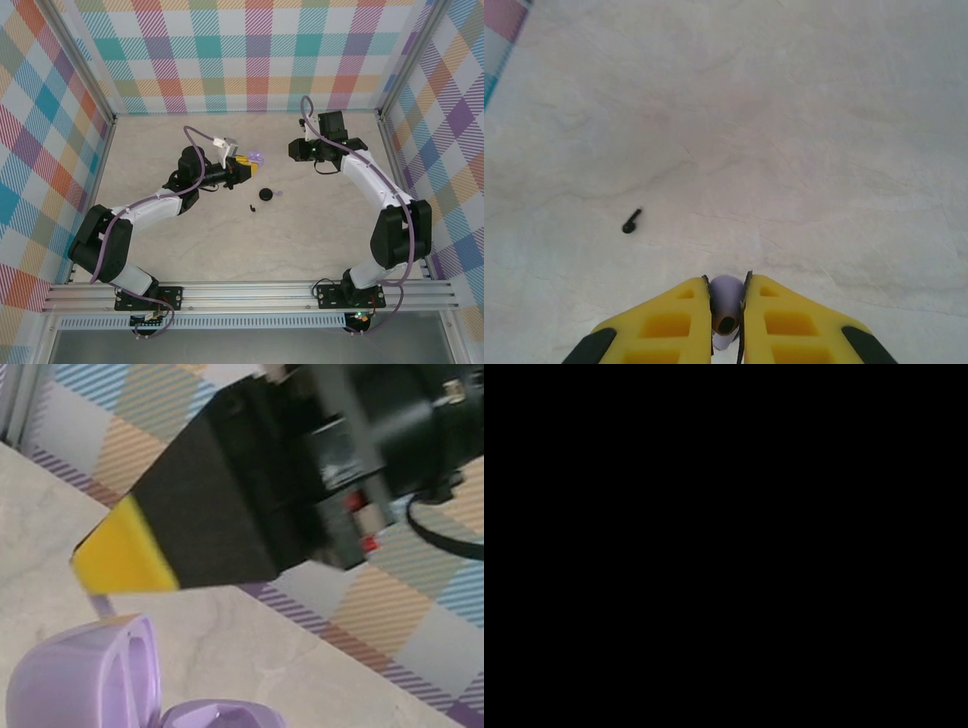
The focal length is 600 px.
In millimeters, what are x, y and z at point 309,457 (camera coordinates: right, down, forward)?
(20, -26, 183)

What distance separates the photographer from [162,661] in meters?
0.496

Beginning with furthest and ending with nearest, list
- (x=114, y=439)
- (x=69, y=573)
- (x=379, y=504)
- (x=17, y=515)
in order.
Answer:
(x=114, y=439) > (x=17, y=515) > (x=69, y=573) > (x=379, y=504)

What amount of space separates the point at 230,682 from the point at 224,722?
435mm

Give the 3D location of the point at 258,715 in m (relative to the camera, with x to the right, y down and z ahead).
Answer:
(0.002, 0.025, 0.085)

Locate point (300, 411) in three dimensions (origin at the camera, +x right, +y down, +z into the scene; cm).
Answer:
(1.9, -4.2, 19.9)

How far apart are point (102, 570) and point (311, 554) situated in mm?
72

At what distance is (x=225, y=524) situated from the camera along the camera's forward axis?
0.640 ft

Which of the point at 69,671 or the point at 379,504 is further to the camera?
the point at 379,504

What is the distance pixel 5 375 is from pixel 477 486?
0.559 metres

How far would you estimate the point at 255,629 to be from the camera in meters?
0.605

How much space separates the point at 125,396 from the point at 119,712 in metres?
0.700

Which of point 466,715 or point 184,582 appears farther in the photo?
point 466,715

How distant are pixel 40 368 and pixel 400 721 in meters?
0.580

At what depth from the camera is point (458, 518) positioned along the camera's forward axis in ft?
2.126

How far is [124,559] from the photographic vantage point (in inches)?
7.86

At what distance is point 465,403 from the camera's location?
209 mm

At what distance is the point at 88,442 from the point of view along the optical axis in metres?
0.768

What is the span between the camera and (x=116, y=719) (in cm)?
7.4

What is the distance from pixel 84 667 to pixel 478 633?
0.671 m

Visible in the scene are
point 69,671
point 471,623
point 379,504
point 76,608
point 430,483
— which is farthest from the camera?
point 471,623

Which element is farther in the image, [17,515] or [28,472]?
[28,472]

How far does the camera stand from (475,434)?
21.6cm
